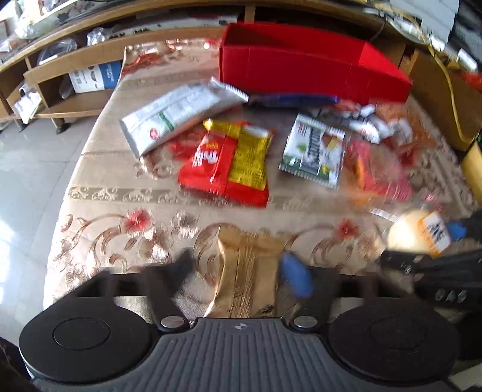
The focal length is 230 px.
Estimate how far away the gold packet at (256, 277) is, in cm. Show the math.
Real size ≈ 3.8 cm
Opposite edges: (219, 272), (277, 281)
Size in the image = √((277 − 219)² + (281 − 272)²) = 59 px
Depth = focal length × real size ÷ size in the image = 230 × 3.8 ÷ 59 = 14.8 cm
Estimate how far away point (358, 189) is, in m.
0.203
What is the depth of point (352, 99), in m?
0.268
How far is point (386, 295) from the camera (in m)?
0.070
